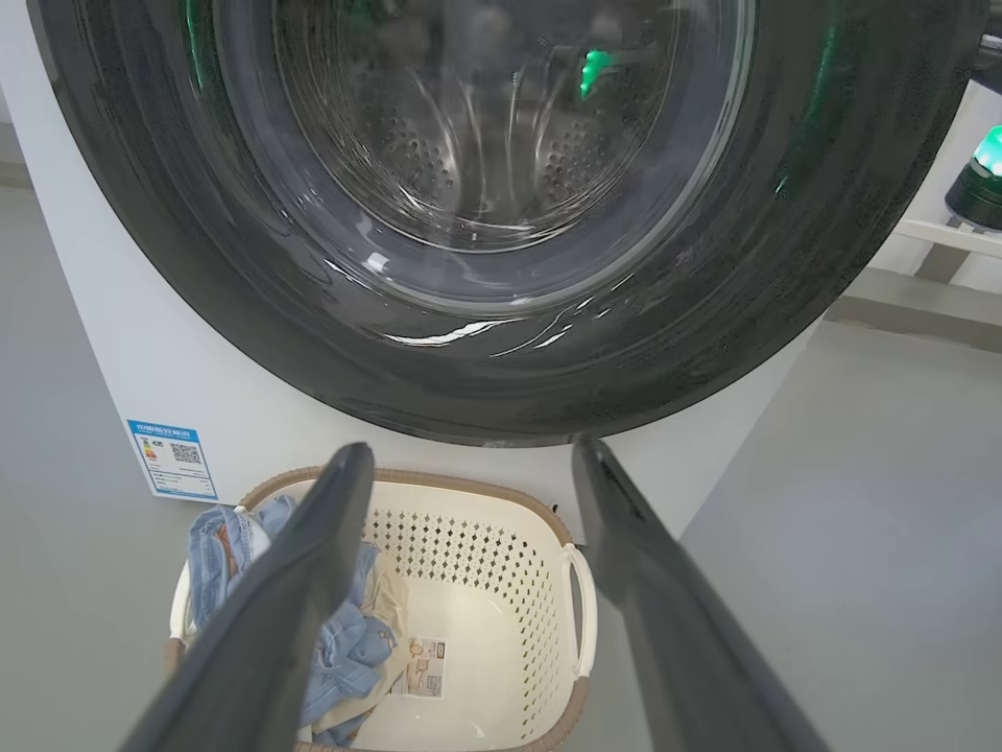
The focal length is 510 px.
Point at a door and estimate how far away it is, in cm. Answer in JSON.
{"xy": [238, 313], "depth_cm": 35.9}
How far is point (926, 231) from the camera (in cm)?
112.7
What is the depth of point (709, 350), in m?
0.34
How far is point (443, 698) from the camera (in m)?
0.44
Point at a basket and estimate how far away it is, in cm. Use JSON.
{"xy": [488, 522], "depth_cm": 47.7}
